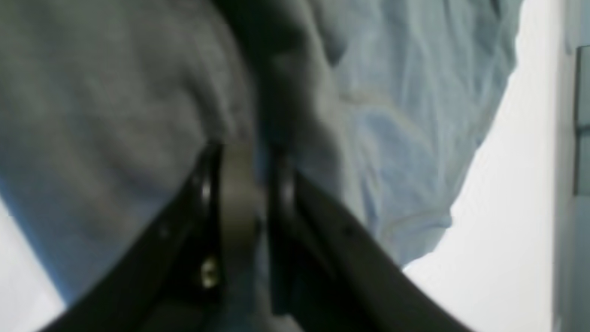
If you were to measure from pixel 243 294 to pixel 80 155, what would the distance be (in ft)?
0.188

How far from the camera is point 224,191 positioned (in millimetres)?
89

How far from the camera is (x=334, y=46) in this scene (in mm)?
174

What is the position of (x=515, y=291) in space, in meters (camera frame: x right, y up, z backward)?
(0.224, -0.129, -0.439)

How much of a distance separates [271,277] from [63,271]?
0.057m

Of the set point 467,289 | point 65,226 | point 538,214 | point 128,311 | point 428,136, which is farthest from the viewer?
point 538,214

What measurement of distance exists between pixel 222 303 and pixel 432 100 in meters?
0.191

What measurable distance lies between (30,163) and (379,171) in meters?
0.150

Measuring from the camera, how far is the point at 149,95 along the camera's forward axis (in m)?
0.121

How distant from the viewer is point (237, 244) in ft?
0.292

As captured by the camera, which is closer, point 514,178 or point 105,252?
point 105,252

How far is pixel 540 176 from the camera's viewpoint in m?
0.461

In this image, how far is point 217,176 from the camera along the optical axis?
94mm

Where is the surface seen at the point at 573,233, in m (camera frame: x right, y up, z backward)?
(0.401, -0.100, -0.636)

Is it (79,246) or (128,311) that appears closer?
(128,311)

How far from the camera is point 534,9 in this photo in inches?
15.18

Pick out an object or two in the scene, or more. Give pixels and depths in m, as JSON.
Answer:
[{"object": "T-shirt", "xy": [83, 79], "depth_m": 0.107}]

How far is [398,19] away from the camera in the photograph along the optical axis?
0.678 ft
